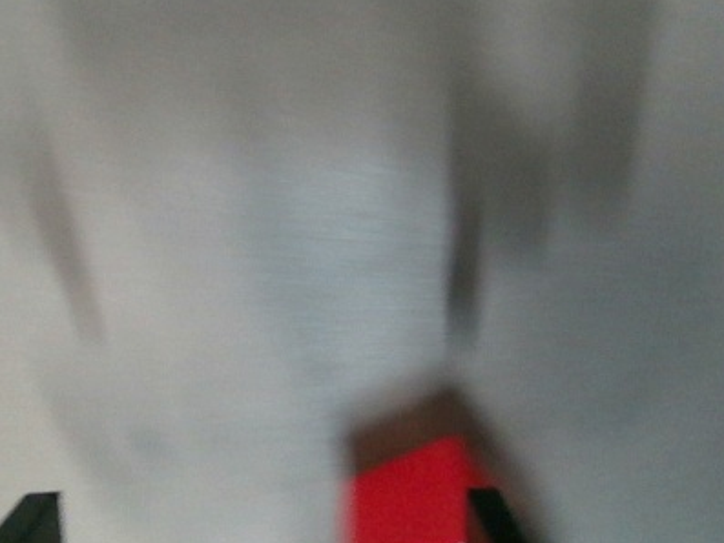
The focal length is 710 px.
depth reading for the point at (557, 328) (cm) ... 18
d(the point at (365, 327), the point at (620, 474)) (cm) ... 9
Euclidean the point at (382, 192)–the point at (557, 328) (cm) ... 6
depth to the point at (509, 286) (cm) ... 17
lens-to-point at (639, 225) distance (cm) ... 16
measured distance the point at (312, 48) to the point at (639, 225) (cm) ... 8
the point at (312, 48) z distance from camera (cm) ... 14
